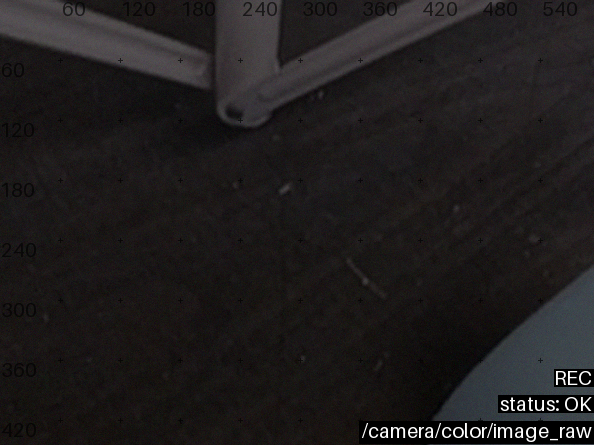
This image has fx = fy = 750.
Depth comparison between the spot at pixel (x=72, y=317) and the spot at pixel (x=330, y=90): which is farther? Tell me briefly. The spot at pixel (x=330, y=90) lies farther out.
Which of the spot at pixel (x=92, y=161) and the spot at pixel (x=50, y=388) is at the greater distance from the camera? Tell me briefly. The spot at pixel (x=92, y=161).
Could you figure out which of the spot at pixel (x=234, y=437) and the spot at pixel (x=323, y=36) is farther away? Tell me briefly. The farther one is the spot at pixel (x=323, y=36).
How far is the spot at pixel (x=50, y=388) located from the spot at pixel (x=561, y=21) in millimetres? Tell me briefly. About 273 mm, straight-line.
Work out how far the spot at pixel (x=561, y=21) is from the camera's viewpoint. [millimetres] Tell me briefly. The camera is 333 mm from the spot at pixel (x=561, y=21).
